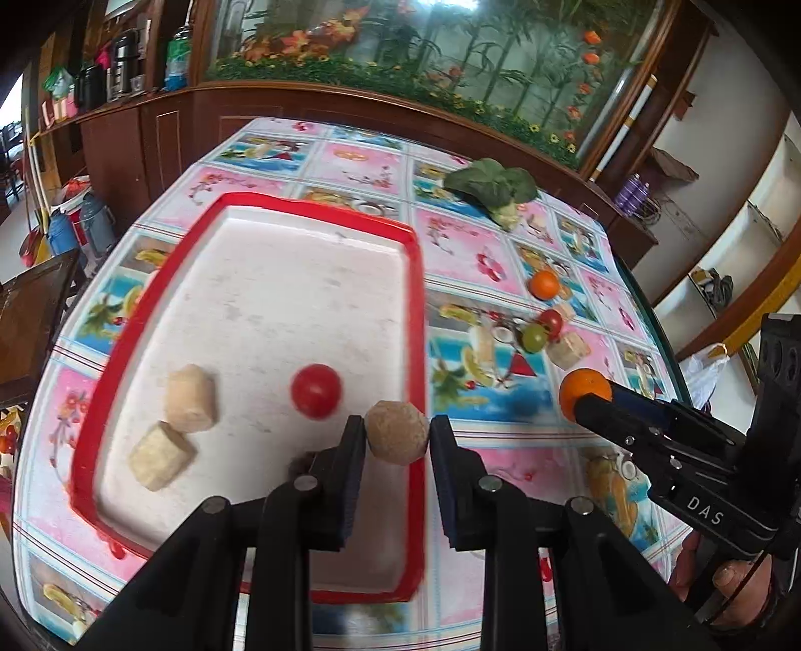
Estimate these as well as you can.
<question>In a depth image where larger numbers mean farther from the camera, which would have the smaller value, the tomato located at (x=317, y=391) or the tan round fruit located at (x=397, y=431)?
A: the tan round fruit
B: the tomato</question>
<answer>A</answer>
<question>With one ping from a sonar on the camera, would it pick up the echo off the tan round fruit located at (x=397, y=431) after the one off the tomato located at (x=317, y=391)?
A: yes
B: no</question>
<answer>B</answer>
